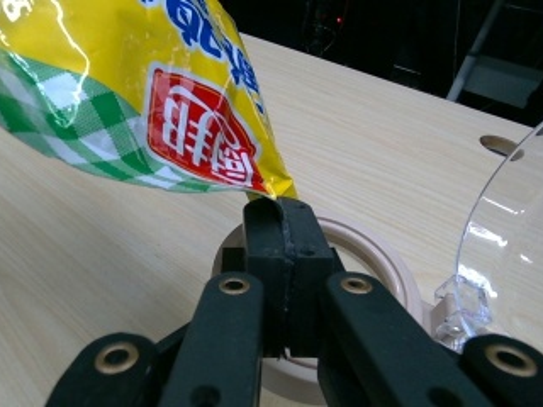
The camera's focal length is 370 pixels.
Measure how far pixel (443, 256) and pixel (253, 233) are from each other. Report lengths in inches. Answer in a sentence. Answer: A string stretched from pixel (443, 256) to pixel (253, 233) would measure 9.7 inches.
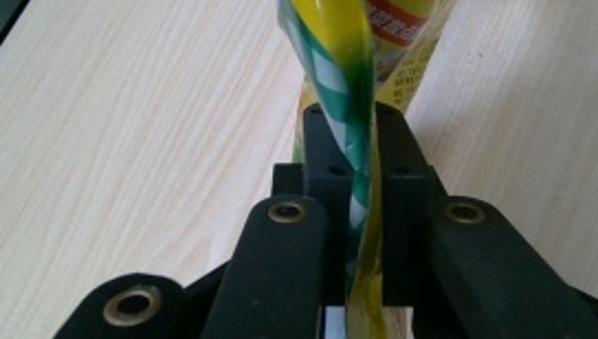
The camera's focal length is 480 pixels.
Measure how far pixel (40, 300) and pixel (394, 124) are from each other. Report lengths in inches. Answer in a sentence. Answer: A string stretched from pixel (40, 300) to pixel (394, 124) would measure 10.4 inches.
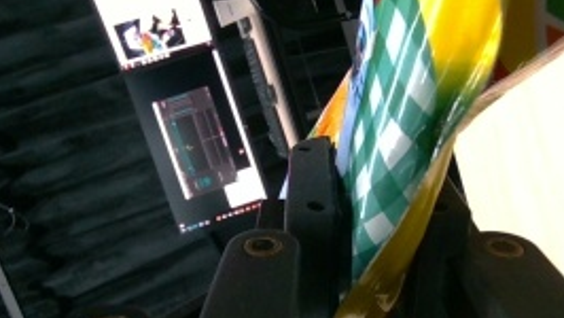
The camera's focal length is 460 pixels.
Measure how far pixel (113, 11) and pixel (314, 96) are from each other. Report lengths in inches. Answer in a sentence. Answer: A string stretched from pixel (113, 11) to pixel (314, 96) would measure 30.0 inches.
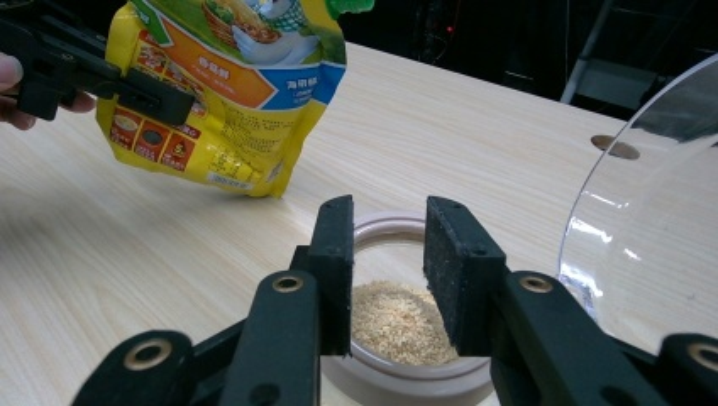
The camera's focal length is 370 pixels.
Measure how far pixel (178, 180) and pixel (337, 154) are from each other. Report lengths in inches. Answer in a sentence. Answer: A string stretched from pixel (178, 180) to pixel (337, 154) would measure 5.8 inches.
